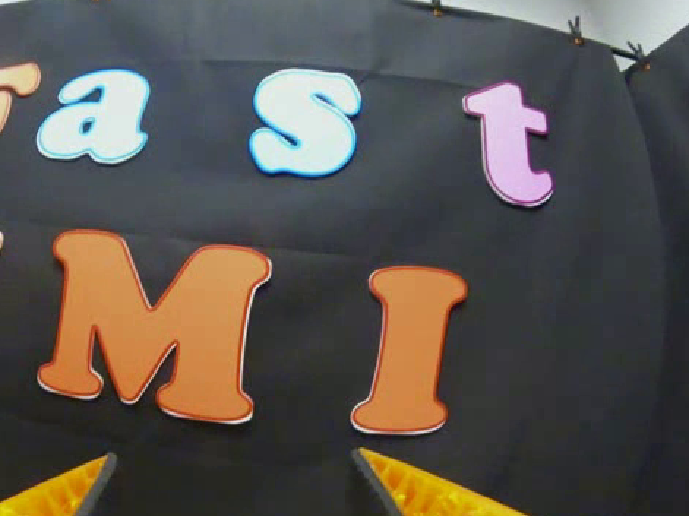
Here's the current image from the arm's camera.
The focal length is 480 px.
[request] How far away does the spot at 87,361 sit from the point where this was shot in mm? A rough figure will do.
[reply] 611
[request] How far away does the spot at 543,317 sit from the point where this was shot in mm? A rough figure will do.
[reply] 724
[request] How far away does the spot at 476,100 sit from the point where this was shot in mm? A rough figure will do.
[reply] 799
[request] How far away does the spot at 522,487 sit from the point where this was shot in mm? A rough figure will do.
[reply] 661
